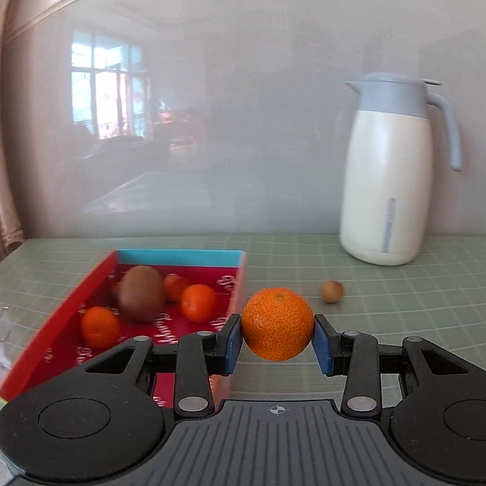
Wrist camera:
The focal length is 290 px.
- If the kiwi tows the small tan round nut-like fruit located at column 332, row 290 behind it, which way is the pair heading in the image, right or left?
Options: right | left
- left
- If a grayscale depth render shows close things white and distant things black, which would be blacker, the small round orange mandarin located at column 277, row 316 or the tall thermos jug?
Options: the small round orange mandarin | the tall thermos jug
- the tall thermos jug
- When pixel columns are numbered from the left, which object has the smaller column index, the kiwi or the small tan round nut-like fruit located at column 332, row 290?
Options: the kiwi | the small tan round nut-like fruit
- the kiwi
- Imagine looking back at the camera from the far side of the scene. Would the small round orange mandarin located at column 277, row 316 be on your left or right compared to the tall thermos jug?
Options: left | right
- right
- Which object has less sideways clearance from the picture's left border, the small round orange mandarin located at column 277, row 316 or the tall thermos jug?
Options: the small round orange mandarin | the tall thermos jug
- the small round orange mandarin
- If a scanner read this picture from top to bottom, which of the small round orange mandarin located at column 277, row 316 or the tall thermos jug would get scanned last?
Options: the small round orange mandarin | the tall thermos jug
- the small round orange mandarin
